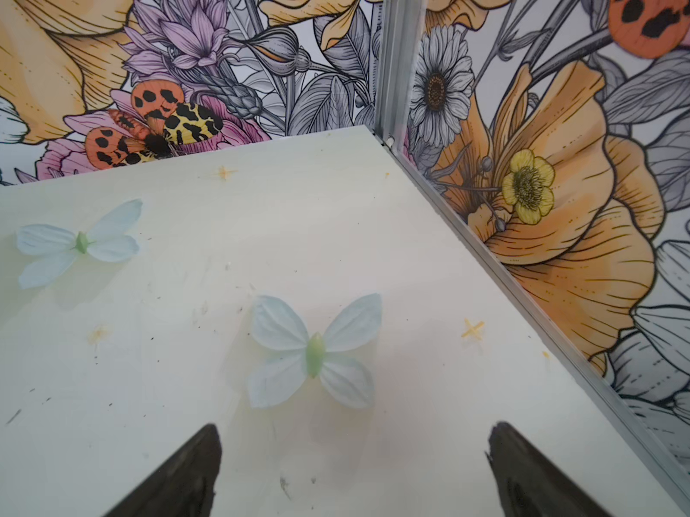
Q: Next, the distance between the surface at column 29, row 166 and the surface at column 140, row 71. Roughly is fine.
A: Somewhere around 165mm.
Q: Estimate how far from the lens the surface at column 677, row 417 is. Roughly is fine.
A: 203mm from the camera.
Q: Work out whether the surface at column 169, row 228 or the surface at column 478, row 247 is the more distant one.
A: the surface at column 478, row 247
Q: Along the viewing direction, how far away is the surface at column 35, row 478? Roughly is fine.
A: Depth: 167mm.
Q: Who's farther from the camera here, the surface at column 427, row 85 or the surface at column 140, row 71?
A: The surface at column 427, row 85 is further away.
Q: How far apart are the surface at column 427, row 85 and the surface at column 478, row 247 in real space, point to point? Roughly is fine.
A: My estimate is 206mm.
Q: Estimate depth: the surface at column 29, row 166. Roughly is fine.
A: The depth is 342mm.
